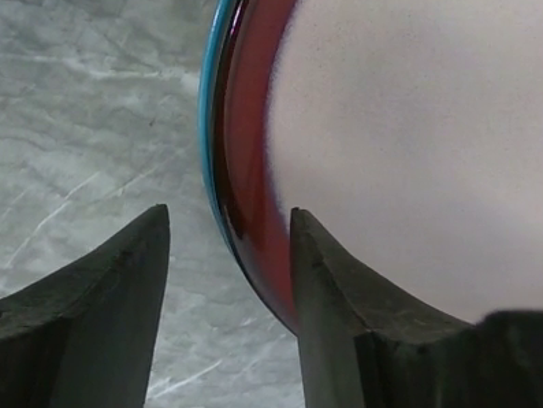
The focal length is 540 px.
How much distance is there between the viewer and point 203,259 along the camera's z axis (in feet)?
0.64

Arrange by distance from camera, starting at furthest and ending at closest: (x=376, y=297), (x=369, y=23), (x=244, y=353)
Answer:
(x=244, y=353)
(x=369, y=23)
(x=376, y=297)

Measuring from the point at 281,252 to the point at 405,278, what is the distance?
4.7 cm

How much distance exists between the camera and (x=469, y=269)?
19.1cm

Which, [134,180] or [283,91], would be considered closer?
[283,91]

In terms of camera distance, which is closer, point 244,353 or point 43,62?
point 43,62

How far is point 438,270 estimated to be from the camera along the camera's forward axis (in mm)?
190

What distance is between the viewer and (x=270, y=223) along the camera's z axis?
6.77 inches

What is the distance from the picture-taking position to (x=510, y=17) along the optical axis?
0.475ft

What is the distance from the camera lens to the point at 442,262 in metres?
0.19

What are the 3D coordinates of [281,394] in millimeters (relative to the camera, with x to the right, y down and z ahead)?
(4, 82, 240)

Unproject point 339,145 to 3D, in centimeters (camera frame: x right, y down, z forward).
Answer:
(2.0, -1.8, 16.2)

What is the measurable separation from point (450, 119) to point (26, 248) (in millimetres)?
143

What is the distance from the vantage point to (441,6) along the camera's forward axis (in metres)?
0.14

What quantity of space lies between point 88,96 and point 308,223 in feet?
0.26

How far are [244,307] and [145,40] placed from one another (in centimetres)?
10.8

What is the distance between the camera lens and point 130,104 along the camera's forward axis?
160 millimetres

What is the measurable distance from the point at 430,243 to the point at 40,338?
0.14m

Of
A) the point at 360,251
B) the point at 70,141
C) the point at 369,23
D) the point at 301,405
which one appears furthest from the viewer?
the point at 301,405

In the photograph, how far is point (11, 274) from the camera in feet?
0.61

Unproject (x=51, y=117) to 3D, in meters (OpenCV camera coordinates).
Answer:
(-0.066, -0.026, 0.158)

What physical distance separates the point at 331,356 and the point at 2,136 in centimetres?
13.0
